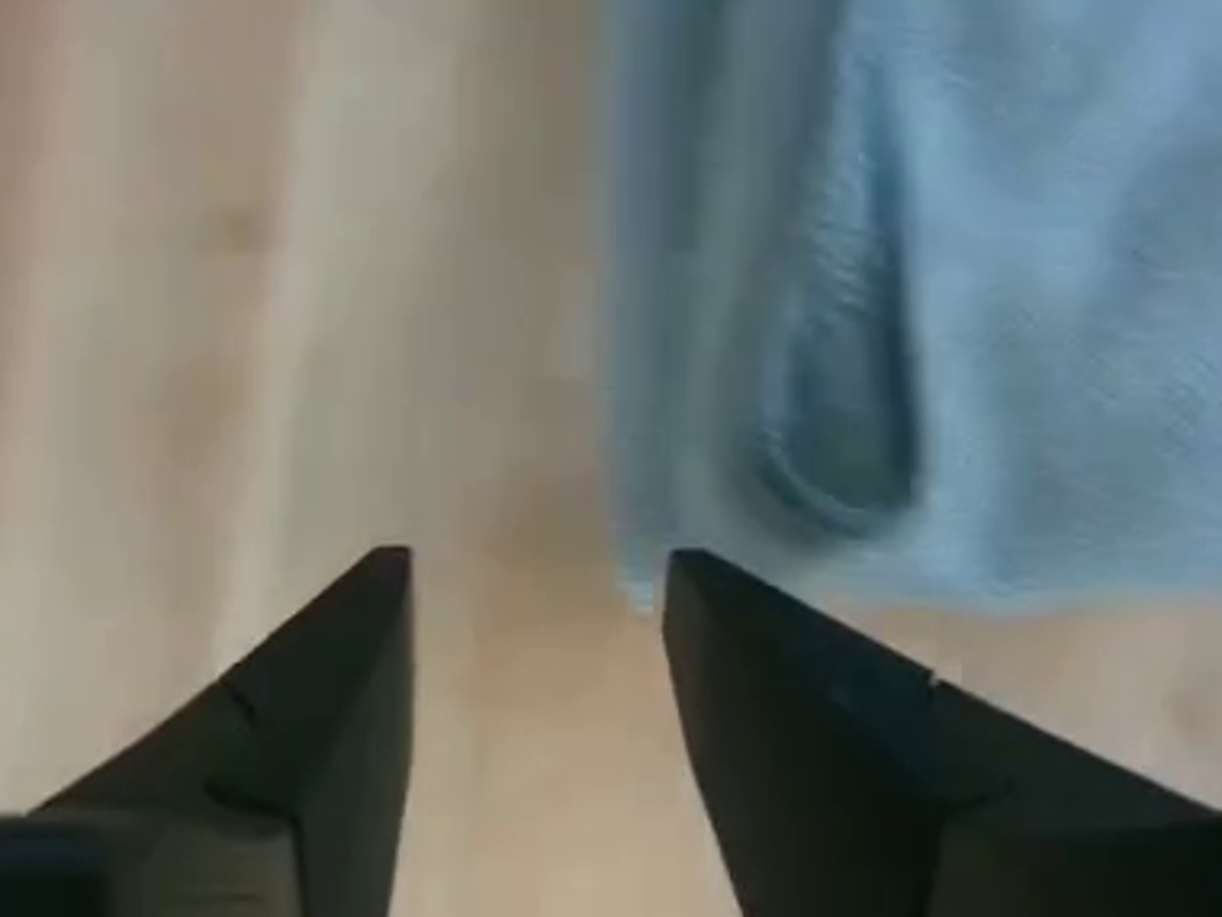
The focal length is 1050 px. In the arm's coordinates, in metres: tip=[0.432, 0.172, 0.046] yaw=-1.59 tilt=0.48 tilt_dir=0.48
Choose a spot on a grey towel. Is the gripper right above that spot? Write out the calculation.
Grey towel: pixel (1056, 162)
Spot straight below the gripper: (622, 564)
Error right in the picture: about 0.062 m
Error up in the picture: about 0.058 m
Picture right, in the arm's axes = (cos(yaw), sin(yaw)) = (cos(-1.59), sin(-1.59)) = (-0.019, -1.000)
Picture up, in the arm's axes = (-sin(yaw), cos(yaw)) = (1.000, -0.019)
Move = error right * picture right + error up * picture up = 0.062 * (-0.019, -1.000) + 0.058 * (1.000, -0.019) = (0.057, -0.063) m
Goal = tip + move = (0.432, 0.172) + (0.057, -0.063) = (0.489, 0.109) m
Length of the move = sqrt(0.057^2 + (-0.063)^2) = 0.085 m
Lined up (within 0.02 m)? 0.085 >= 0.02, so no
